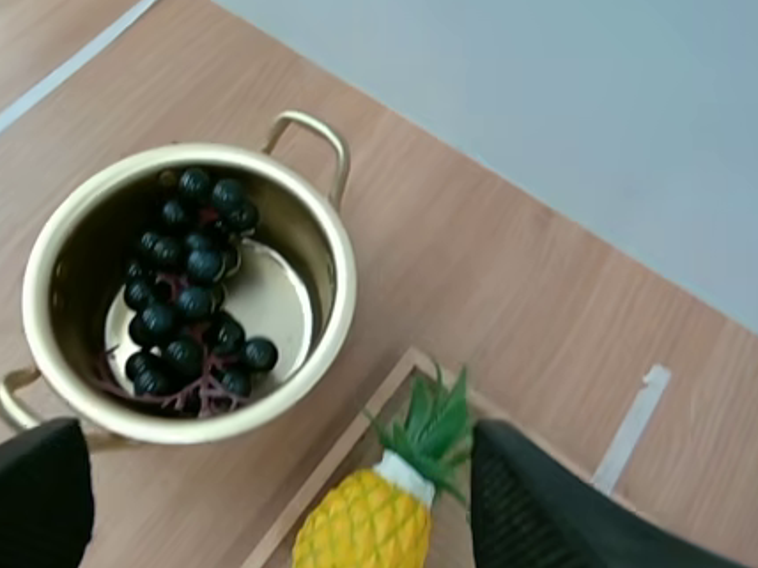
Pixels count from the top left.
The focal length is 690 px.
Q1. Does the pot measure less than 10 in from side to side? Write 1 for yes and 0 for no.
A1. 1

Q2. As seen in the photo, which lies farther from the camera: the pineapple or the pot?
A2. I'd go with the pot.

Q3. Now find how far the pineapple seen at (362,540) is from the pot seen at (291,296). [inches]
A3. It's about 6.2 in.

